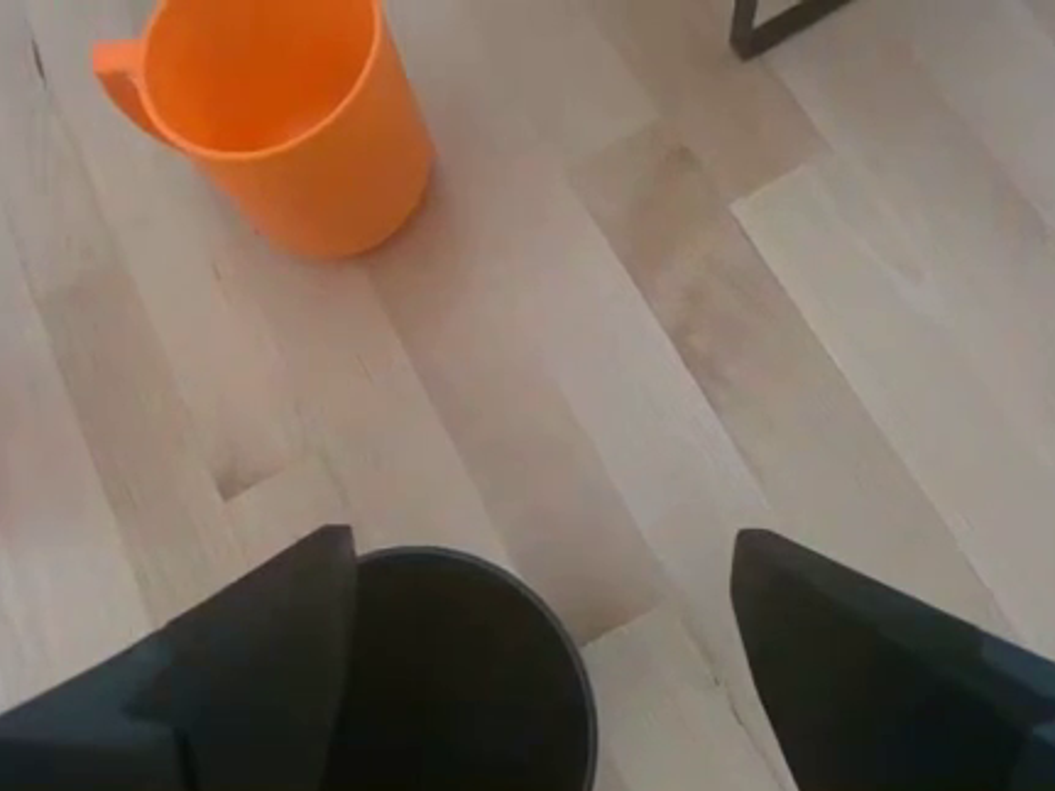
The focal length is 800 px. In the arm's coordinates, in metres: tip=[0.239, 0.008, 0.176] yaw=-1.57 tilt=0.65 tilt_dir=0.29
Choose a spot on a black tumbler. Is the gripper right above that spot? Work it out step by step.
Black tumbler: at (444, 601)
Where the gripper would land: (623, 623)
Offset right in the image ≈ -0.033 m
Offset up in the image ≈ 0.001 m
Image right, in the arm's axes = (cos(yaw), sin(yaw)) = (cos(-1.57), sin(-1.57)) = (0.001, -1.000)
Image up, in the arm's axes = (-sin(yaw), cos(yaw)) = (1.000, 0.001)
Move = offset right × image right + offset up × image up = -0.033 × (0.001, -1.000) + 0.001 × (1.000, 0.001) = (0.001, 0.033) m
New position = tip + move = (0.239, 0.008) + (0.001, 0.033) = (0.240, 0.041) m
Distance to move = √(0.001² + 0.033²) = 0.033 m
Lined up (within 0.02 m)? 0.033 ≥ 0.02, so no
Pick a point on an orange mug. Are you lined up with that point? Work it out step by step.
Orange mug: at (258, 82)
Where the gripper would land: (623, 623)
Offset right in the image ≈ -0.127 m
Offset up in the image ≈ 0.201 m
Image right, in the arm's axes = (cos(yaw), sin(yaw)) = (cos(-1.57), sin(-1.57)) = (0.001, -1.000)
Image up, in the arm's axes = (-sin(yaw), cos(yaw)) = (1.000, 0.001)
Move = offset right × image right + offset up × image up = -0.127 × (0.001, -1.000) + 0.201 × (1.000, 0.001) = (0.201, 0.127) m
New position = tip + move = (0.239, 0.008) + (0.201, 0.127) = (0.440, 0.135) m
Distance to move = √(0.201² + 0.127²) = 0.238 m
Lined up (within 0.02 m)? 0.238 ≥ 0.02, so no
